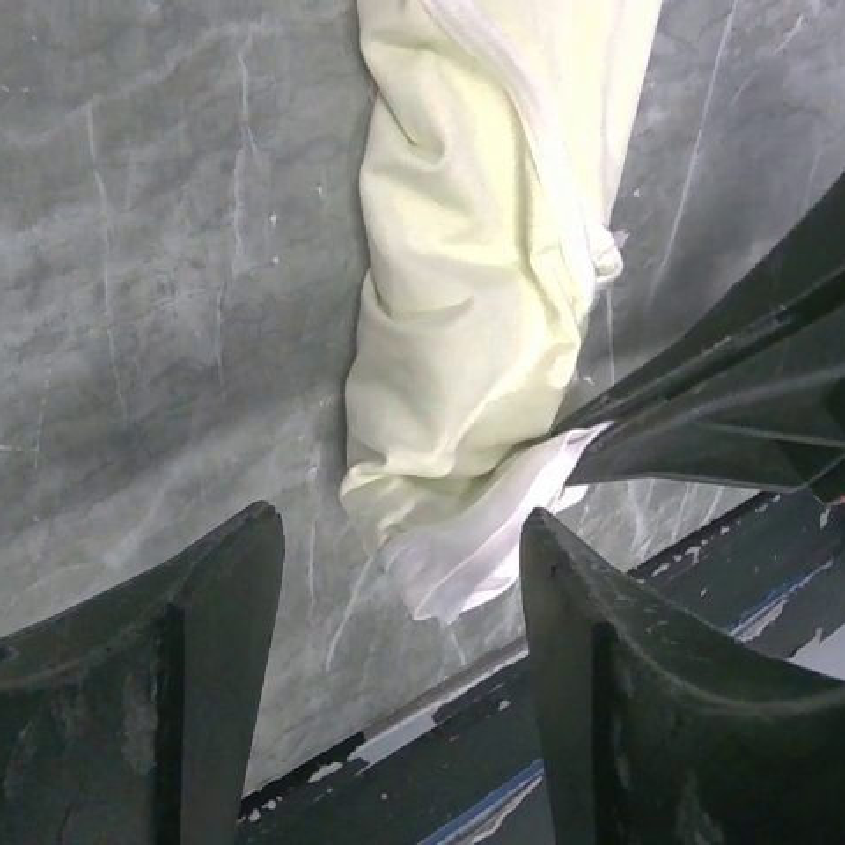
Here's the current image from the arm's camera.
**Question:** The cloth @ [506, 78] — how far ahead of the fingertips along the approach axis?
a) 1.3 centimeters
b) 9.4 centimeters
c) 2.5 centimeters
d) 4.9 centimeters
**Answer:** b

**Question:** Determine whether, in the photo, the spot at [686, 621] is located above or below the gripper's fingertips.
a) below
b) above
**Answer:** a

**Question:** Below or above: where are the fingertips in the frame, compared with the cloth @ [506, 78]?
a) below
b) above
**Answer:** a

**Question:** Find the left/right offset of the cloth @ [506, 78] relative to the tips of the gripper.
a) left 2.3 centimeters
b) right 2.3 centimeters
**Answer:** b

